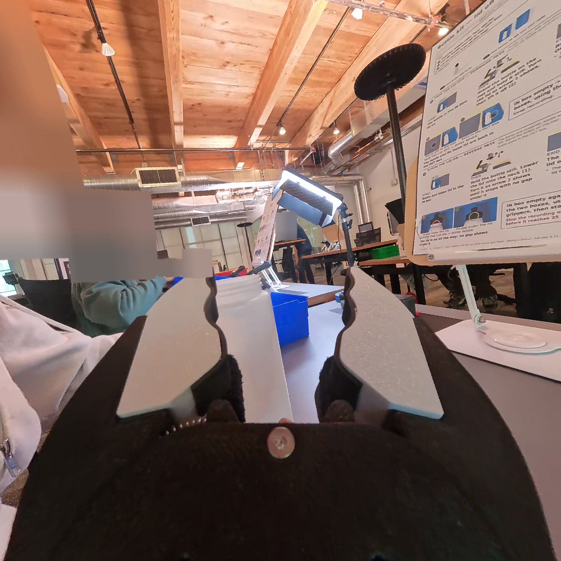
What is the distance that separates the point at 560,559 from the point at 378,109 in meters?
4.30

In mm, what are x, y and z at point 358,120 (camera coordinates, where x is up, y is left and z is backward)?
(2536, -1244, -3732)

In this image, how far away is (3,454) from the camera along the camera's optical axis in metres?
0.20

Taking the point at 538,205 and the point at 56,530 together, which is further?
the point at 538,205

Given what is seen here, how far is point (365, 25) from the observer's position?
110.56 inches

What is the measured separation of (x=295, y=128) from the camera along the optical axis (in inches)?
188.29

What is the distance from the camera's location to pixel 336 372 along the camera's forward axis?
0.07 metres

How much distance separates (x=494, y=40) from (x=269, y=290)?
0.91 m

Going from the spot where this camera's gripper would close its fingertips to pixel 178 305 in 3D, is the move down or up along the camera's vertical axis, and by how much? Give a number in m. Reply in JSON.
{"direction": "down", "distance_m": 0.018}

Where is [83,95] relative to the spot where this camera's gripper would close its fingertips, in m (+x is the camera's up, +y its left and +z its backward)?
(2.391, 2.552, -2.906)

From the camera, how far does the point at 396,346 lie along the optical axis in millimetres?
78

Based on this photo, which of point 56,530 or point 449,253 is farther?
point 449,253

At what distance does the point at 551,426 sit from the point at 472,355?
0.15 metres

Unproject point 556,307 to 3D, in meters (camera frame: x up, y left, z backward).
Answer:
(-0.169, -1.743, -1.488)

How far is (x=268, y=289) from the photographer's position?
3.523 feet

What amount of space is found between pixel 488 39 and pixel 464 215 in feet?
0.96

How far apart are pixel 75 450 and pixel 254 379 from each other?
5.91 inches

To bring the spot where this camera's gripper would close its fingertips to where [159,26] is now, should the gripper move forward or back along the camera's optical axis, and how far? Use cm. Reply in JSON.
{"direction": "forward", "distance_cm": 226.0}

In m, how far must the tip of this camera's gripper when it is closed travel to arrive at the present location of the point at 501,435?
0.11

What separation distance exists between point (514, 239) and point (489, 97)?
0.24 meters

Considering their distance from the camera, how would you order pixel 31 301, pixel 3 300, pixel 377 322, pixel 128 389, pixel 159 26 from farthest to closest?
1. pixel 159 26
2. pixel 31 301
3. pixel 3 300
4. pixel 377 322
5. pixel 128 389

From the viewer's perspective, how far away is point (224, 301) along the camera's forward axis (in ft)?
0.60

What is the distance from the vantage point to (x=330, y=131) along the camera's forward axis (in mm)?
4880

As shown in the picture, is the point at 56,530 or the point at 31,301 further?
the point at 31,301

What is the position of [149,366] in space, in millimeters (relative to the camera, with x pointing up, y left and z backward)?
(-26, 39, -70)

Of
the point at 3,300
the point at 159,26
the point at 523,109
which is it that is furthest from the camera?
the point at 159,26

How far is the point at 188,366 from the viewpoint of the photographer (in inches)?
2.77
